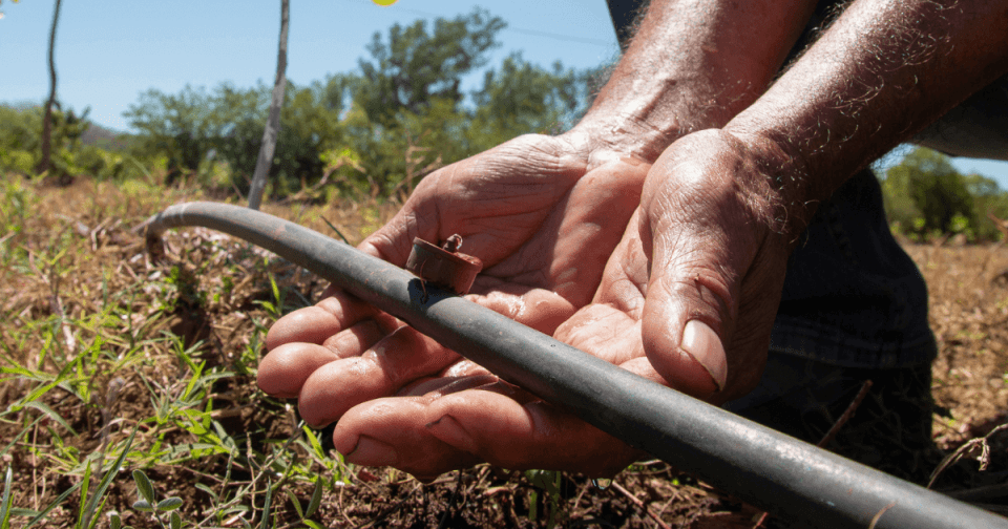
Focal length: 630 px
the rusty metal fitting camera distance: 222 millimeters
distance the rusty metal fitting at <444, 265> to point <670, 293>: 79 millimeters
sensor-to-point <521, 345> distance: 189 millimeters
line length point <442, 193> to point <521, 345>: 157 millimeters
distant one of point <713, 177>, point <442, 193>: point <442, 193>
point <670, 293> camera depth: 191 millimeters
